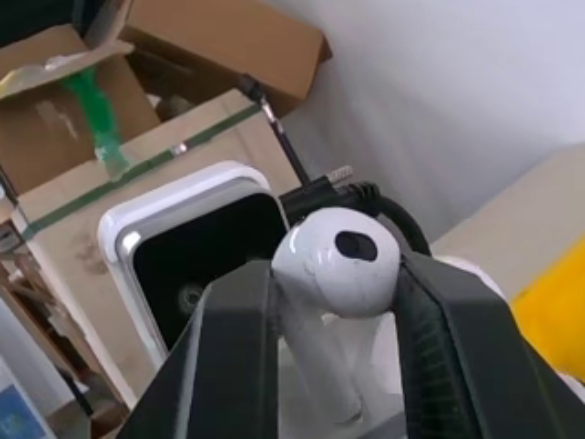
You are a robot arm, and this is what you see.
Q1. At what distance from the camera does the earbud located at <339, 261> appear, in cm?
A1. The depth is 9.6 cm.

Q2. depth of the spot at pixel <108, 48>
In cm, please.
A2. 112.1 cm, roughly.

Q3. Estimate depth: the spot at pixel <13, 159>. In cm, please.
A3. Maybe 108.3 cm.

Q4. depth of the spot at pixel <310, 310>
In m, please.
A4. Roughly 0.102 m.

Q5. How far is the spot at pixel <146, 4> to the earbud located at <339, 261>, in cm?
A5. My estimate is 110.4 cm.

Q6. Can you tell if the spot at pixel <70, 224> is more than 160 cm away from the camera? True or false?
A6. false

